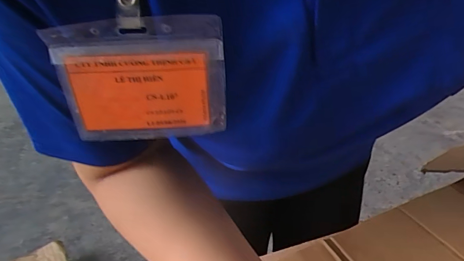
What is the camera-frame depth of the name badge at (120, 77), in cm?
22.0
